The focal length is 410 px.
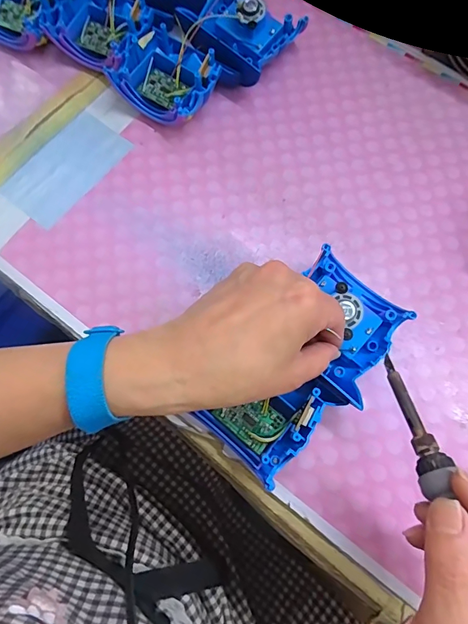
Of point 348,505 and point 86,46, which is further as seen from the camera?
point 86,46

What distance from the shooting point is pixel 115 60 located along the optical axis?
0.35m

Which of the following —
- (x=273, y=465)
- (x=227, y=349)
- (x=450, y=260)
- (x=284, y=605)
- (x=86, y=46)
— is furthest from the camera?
(x=284, y=605)

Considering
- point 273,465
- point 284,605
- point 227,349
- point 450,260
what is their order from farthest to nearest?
1. point 284,605
2. point 450,260
3. point 273,465
4. point 227,349

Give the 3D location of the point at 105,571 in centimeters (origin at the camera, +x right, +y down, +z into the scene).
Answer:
(-10.1, 20.4, 32.2)

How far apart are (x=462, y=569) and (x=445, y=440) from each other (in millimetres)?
132

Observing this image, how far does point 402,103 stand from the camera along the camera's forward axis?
1.246 feet

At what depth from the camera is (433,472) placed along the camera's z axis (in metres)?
0.21

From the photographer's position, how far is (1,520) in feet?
1.23

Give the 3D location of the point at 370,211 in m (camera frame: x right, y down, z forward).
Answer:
(0.118, -0.087, 0.349)

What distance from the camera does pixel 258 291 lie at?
218 millimetres

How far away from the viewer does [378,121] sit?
37.3cm

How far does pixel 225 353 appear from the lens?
0.670 ft

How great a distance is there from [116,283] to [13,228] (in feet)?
0.33

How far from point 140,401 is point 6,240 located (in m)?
0.22

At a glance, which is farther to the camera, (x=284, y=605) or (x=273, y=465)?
(x=284, y=605)

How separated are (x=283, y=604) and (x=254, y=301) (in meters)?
0.43

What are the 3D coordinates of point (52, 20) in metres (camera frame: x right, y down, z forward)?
(-0.167, -0.268, 0.367)

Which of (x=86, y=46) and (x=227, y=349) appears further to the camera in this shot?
(x=86, y=46)

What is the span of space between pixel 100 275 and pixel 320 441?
214 millimetres

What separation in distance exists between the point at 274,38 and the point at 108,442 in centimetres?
45.6

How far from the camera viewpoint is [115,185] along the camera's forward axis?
13.92 inches

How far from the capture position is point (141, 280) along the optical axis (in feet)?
1.08
